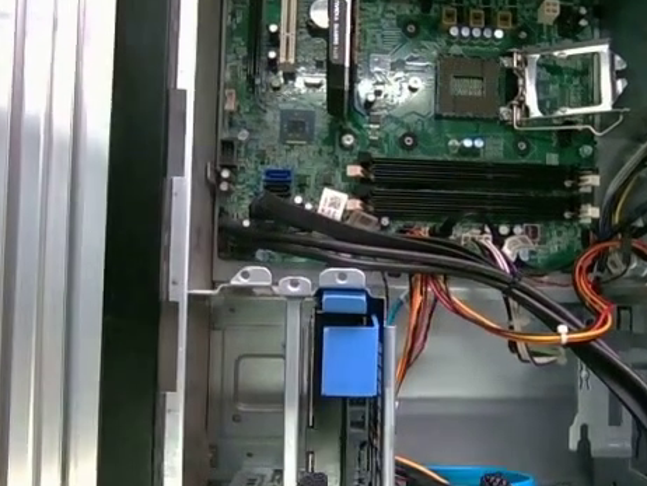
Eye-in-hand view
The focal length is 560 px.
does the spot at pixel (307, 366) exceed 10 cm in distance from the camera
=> Yep
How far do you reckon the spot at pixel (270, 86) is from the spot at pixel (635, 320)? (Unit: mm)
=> 263 mm
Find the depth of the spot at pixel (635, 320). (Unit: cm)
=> 30.0 cm
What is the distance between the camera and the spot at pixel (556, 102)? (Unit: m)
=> 0.358 m
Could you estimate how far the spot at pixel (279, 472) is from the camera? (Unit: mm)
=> 342 mm
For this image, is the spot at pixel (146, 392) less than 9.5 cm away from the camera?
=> Nope
